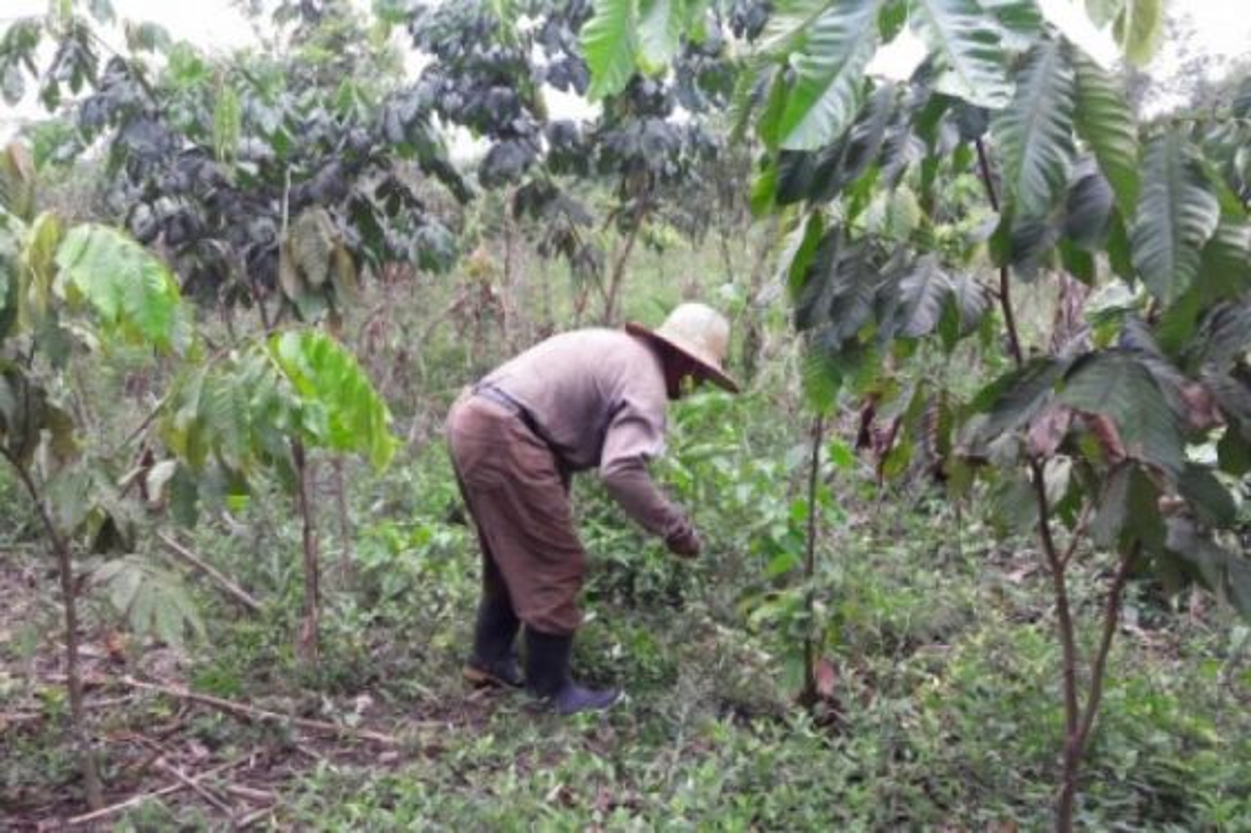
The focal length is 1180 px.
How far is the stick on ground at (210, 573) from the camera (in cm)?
426.2
